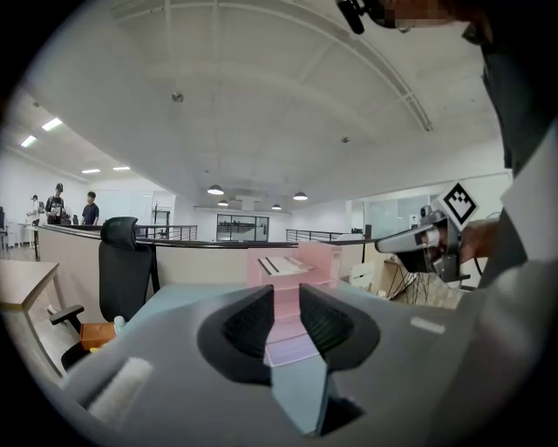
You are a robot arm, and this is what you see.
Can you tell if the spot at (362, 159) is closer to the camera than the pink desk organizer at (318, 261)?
No
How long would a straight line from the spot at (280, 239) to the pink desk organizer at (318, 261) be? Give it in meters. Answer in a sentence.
The distance of the spot at (280, 239) from the pink desk organizer at (318, 261) is about 6.873 meters.
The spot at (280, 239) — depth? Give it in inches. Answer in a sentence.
The range from the camera to the spot at (280, 239) is 287.0 inches.
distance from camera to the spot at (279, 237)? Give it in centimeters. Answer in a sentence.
Along the camera's viewing axis, the spot at (279, 237) is 730.3 centimeters out.
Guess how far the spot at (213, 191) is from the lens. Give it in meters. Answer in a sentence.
The spot at (213, 191) is at a depth of 3.841 meters.
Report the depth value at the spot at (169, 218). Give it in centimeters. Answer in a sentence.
The spot at (169, 218) sits 410.2 centimeters from the camera.
